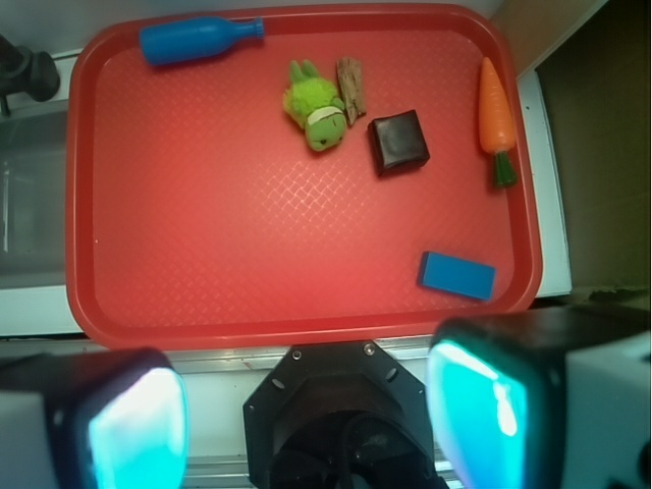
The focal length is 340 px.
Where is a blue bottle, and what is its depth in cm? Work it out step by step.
Pixel: (202, 36)
Opposite edges: (141, 48), (262, 26)
Apparent size = √((262 − 141)² + (48 − 26)²) = 123 px
True size ≈ 11.0 cm
Distance from the camera = focal length × true size ÷ apparent size = 340 × 11.0 ÷ 123 = 30.4 cm
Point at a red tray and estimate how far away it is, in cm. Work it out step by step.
Pixel: (218, 234)
Opposite edges: (67, 191), (528, 159)
Apparent size = √((528 − 67)² + (191 − 159)²) = 462 px
True size ≈ 41.5 cm
Distance from the camera = focal length × true size ÷ apparent size = 340 × 41.5 ÷ 462 = 30.5 cm
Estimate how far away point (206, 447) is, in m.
0.297
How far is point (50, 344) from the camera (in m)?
0.306
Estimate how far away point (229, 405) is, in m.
0.299
